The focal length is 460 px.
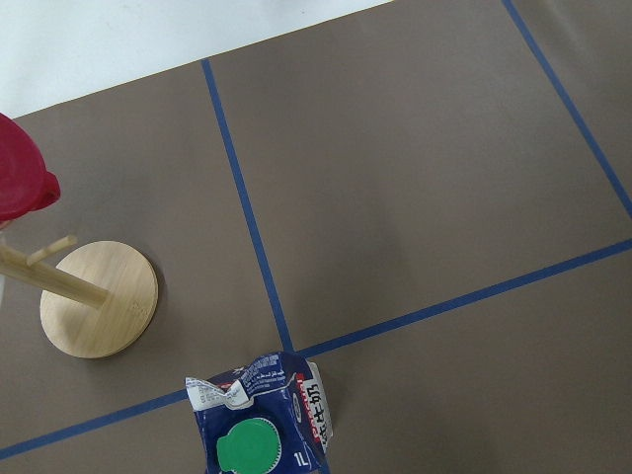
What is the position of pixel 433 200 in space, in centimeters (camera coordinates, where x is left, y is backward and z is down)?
(-13.1, -51.8, -4.4)

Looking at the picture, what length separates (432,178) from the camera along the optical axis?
526mm

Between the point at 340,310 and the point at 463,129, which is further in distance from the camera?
the point at 463,129

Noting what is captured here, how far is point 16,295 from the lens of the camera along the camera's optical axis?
1.687 feet

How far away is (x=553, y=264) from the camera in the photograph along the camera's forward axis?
1.597 feet

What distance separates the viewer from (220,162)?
55.0 cm

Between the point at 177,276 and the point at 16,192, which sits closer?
the point at 16,192

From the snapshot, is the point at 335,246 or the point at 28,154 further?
the point at 335,246

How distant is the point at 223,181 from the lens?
54.2cm

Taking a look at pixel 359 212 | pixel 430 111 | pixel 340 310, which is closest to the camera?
pixel 340 310

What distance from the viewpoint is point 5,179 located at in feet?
0.792

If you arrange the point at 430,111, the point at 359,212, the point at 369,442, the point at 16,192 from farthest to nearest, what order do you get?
the point at 430,111
the point at 359,212
the point at 369,442
the point at 16,192

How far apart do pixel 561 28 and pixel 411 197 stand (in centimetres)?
30.4

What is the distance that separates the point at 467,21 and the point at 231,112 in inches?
12.79

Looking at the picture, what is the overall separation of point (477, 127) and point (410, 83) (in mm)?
99

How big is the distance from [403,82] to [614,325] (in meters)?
0.358

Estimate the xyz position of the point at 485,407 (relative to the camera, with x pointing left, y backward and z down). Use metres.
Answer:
(-0.165, -0.448, 0.164)

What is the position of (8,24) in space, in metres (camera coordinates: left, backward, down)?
(0.515, -0.761, -0.361)

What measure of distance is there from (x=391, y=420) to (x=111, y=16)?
0.747 m

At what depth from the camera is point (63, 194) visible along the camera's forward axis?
0.550 meters

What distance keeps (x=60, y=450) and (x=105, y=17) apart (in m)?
0.655

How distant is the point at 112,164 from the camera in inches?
21.99

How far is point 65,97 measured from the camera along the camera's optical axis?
2.305 feet
